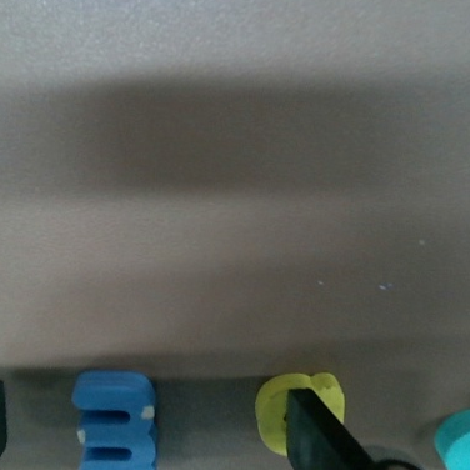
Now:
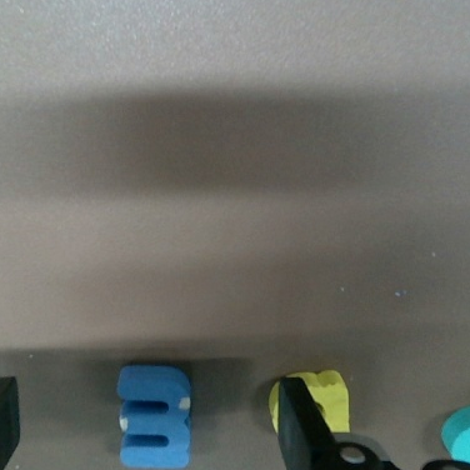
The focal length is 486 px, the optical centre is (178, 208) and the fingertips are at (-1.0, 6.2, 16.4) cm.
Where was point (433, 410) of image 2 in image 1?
[425, 415]
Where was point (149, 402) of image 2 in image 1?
[108, 412]
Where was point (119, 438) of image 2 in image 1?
[78, 451]
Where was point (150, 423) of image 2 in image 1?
[111, 434]
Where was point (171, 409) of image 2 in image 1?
[133, 419]
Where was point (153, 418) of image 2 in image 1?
[113, 429]
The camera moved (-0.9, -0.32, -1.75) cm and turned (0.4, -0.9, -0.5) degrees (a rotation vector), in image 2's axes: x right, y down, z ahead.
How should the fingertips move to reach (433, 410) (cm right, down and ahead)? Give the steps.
Match in image 1: (425, 415)
Lens distortion: small
Without the rotation = (425, 415) rotated by (-0.4, 0.9, 0.5) degrees = (434, 423)
Disparity in y = 423 - 410 = 13 px
Pixels from centre = 423 - 208 = 215 px
Depth = (focal length * move down - pixels from centre * move ahead) / disparity = (486 * (-0.32) - 215 * (-1.75)) / 13 = (-155.52 - (-376.25)) / 13 = 220.73 / 13 = 17.0 cm
Right of the camera = (x - centre x) * depth / focal length = (433 - 178) * 17.0 / 486 = 8.9 cm
Down from the camera = (y - centre y) * depth / focal length = (410 - 208) * 17.0 / 486 = 7.1 cm
Offset = (right, down, depth) - fingertips = (8.9, 7.1, 17.0) - (-1.0, 6.2, 16.4) = (9.9, 0.9, 0.6) cm
Between the fingers? no
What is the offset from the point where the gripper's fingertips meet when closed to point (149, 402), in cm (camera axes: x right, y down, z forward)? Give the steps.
Match in image 1: (108, 412)
Lens distortion: small
Without the rotation = (108, 412) rotated by (-0.4, 0.9, 0.5) degrees = (114, 415)
Disparity in x = 114 - 149 = -35 px
Pixels from centre = 114 - 178 = -64 px
Depth = (focal length * move right - pixels from centre * move ahead) / disparity = (486 * (-0.9) - (-64) * (-1.75)) / (-35) = (-437.4 - 112) / (-35) = -549.4 / (-35) = 15.7 cm
Right of the camera = (x - centre x) * depth / focal length = (149 - 178) * 15.7 / 486 = -0.9 cm
Down from the camera = (y - centre y) * depth / focal length = (402 - 208) * 15.7 / 486 = 6.3 cm
Offset = (right, down, depth) - fingertips = (-0.9, 6.3, 15.7) - (-1.0, 6.2, 16.4) = (0.1, 0.1, -0.7) cm
Between the fingers? yes
